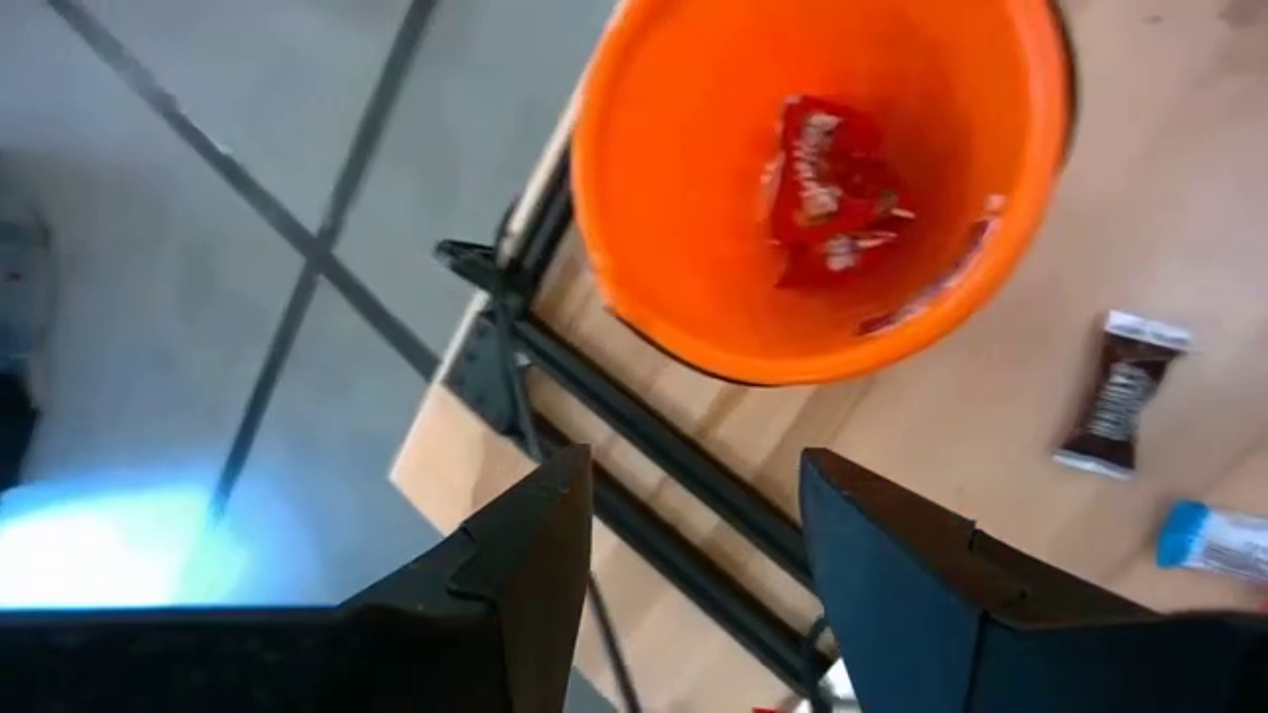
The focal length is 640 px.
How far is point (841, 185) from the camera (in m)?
0.31
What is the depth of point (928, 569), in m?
0.07
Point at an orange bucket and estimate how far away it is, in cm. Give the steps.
Position in the image: (953, 68)
Endpoints: (575, 192), (1049, 192)
Size in pixels = 1049 - 575 = 474 px
Physical size ~ 16.3 cm
Distance from the camera = focal length * physical size / size in pixels = 640 * 16.3 / 474 = 22.0 cm
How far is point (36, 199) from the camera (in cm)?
235.0
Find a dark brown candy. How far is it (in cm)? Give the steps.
Position in the image: (1142, 343)
Endpoints: (1095, 469), (1151, 321)
Size in pixels = sqrt((1151 - 1095)**2 + (469 - 321)**2) = 158 px
Physical size ~ 7.0 cm
Distance from the camera = focal length * physical size / size in pixels = 640 * 7.0 / 158 = 28.4 cm
